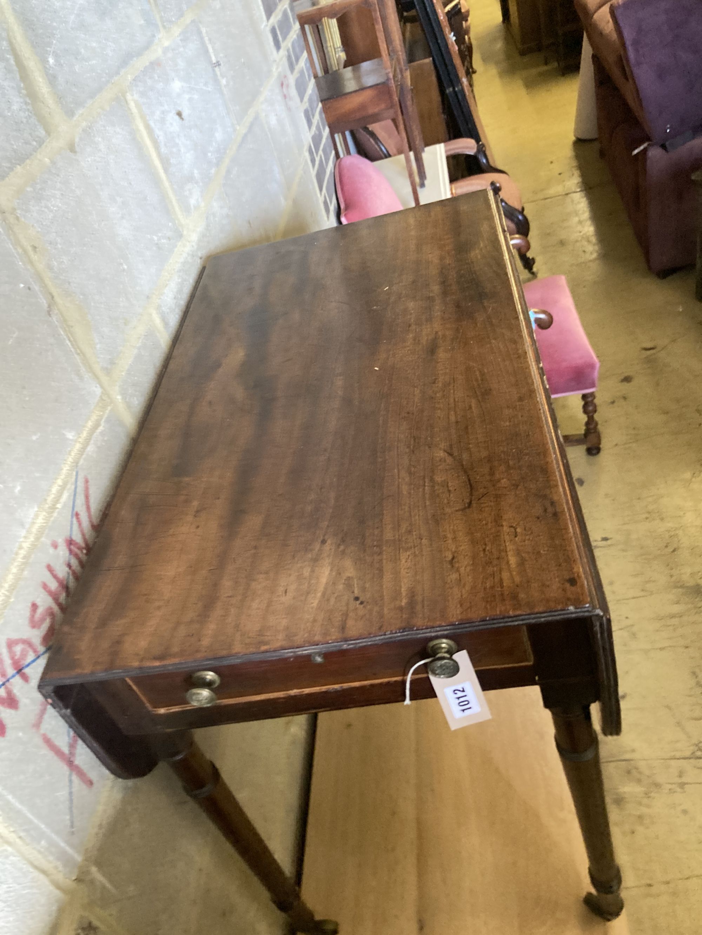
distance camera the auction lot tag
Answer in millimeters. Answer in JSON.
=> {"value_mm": 885}
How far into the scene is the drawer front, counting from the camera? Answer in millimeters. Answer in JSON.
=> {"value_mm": 887}
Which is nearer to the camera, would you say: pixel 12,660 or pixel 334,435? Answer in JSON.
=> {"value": "pixel 12,660"}
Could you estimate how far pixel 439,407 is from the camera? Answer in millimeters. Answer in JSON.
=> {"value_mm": 982}
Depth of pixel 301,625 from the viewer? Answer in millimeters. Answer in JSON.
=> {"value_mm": 813}
